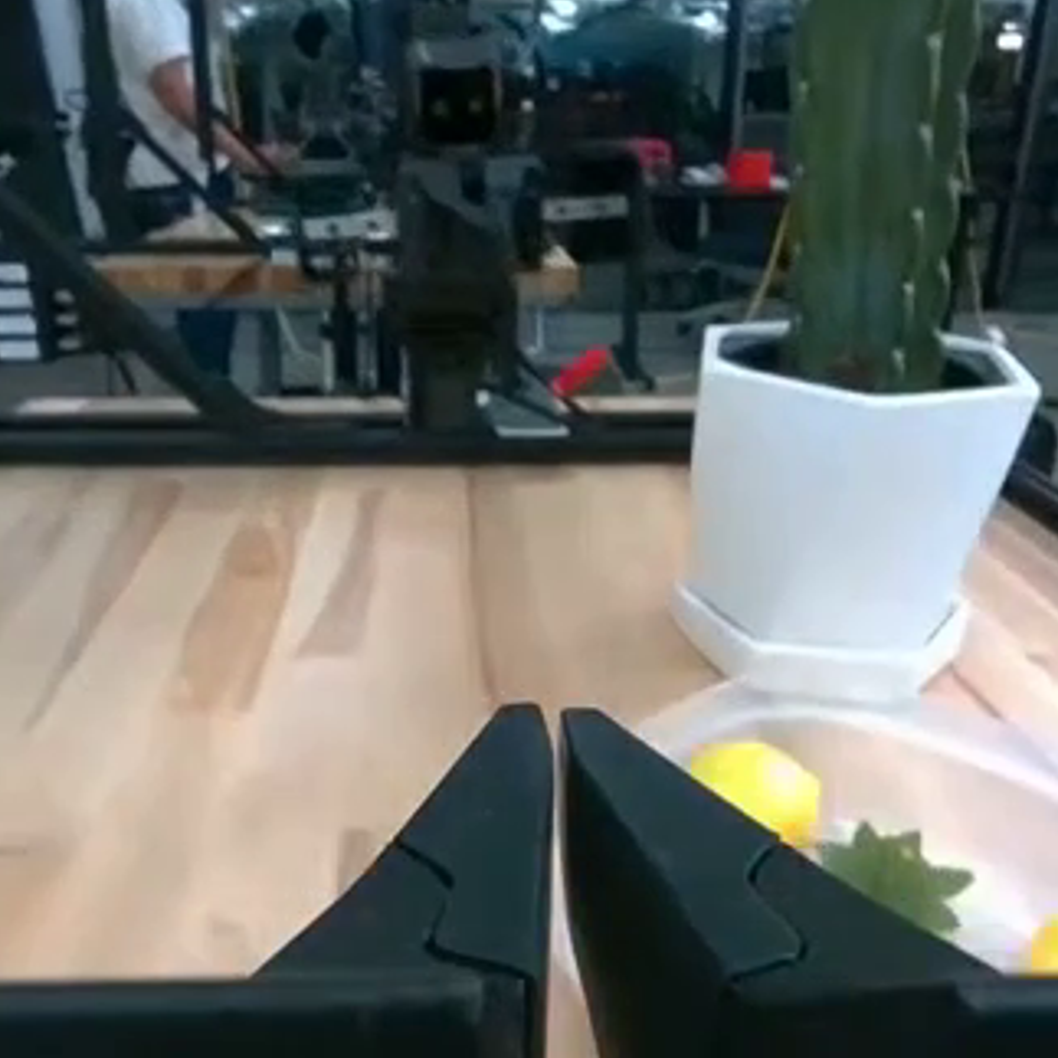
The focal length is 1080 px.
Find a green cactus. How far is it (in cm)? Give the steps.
Pixel: (886, 34)
Endpoints: (793, 185), (960, 189)
Span in the image = sqrt((960 - 793)^2 + (189 - 185)^2) = 167 px
Physical span: about 6.1 cm
Distance = focal length * physical span / span in the image = 1080 * 6.1 / 167 = 39.4 cm
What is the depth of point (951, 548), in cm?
42.6
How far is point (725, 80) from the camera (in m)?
3.960
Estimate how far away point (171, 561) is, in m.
0.594
